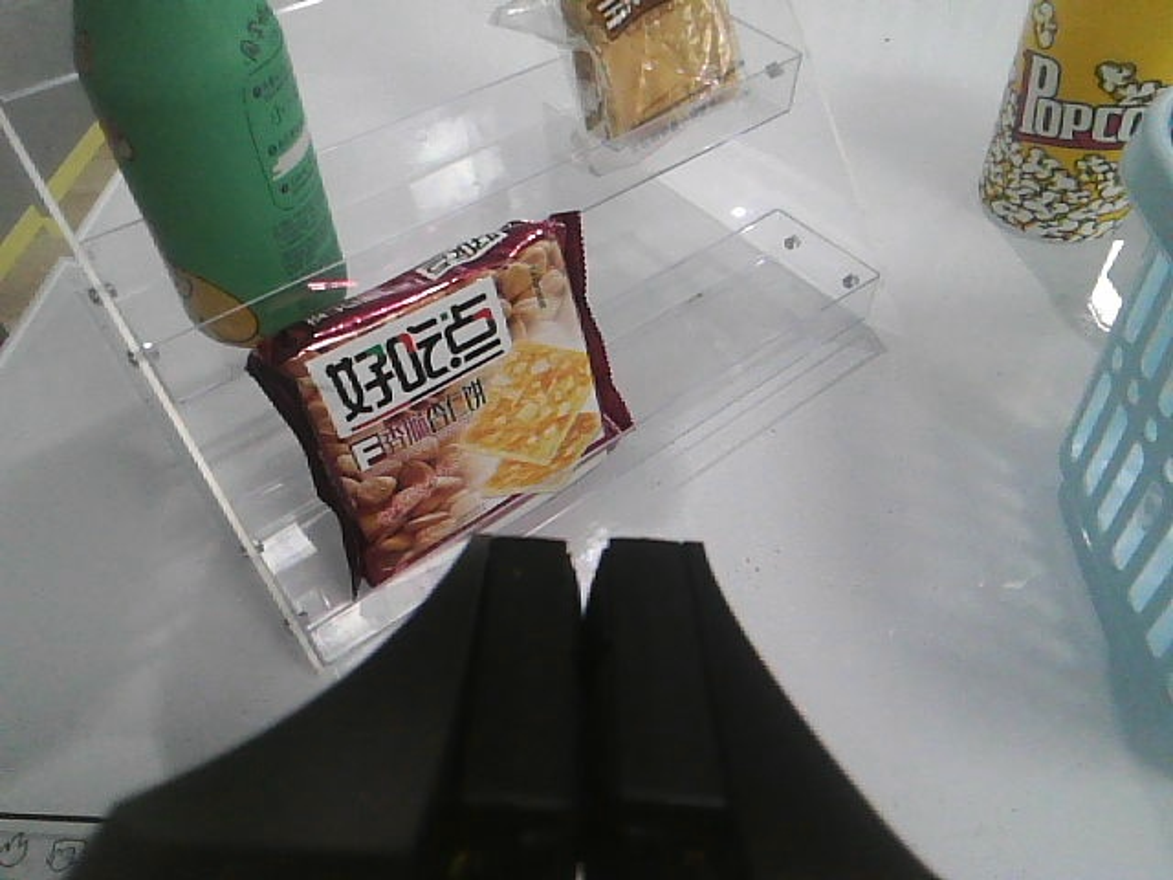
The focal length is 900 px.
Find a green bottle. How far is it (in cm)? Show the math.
Pixel: (211, 158)
Edges: (127, 183), (308, 135)
Apparent size = sqrt((308 - 127)^2 + (183 - 135)^2) = 187 px
True size ≈ 6.2 cm
Distance = focal length * true size / apparent size = 900 * 6.2 / 187 = 29.8 cm
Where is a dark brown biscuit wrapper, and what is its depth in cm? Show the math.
Pixel: (451, 395)
Edges: (310, 468), (597, 328)
Apparent size = sqrt((597 - 310)^2 + (468 - 328)^2) = 319 px
True size ≈ 13.8 cm
Distance = focal length * true size / apparent size = 900 * 13.8 / 319 = 38.9 cm
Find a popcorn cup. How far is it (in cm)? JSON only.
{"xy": [1071, 112], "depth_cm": 49.4}
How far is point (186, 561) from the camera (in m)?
0.416
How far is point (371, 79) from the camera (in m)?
0.701
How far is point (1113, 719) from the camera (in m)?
0.361
